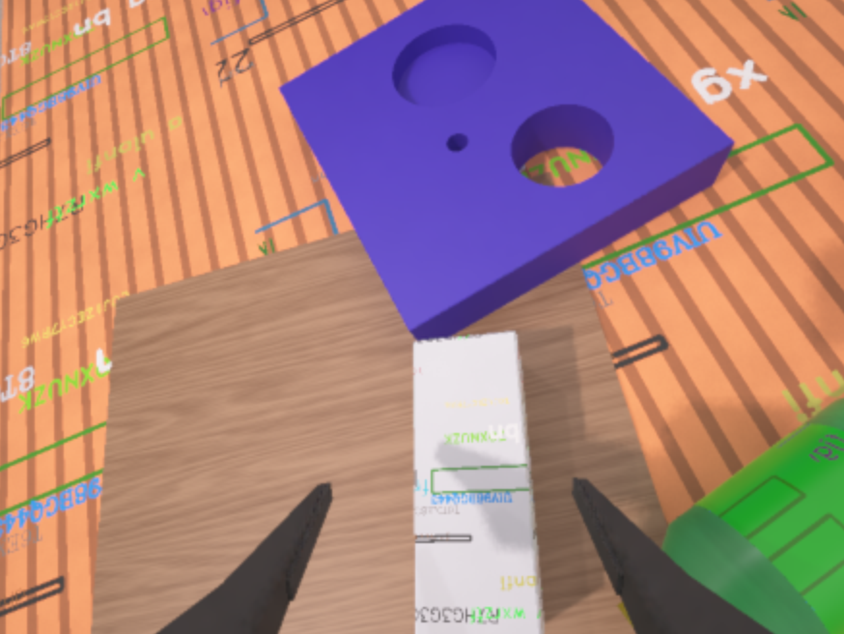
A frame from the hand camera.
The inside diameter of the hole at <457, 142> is 1.1 cm.
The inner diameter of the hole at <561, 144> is 4.5 cm.
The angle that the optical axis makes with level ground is 63 degrees.
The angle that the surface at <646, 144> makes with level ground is 0 degrees.
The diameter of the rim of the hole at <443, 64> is 5.5 cm.
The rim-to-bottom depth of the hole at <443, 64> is 1.1 cm.
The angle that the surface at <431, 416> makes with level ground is 0 degrees.
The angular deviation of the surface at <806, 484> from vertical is 52 degrees.
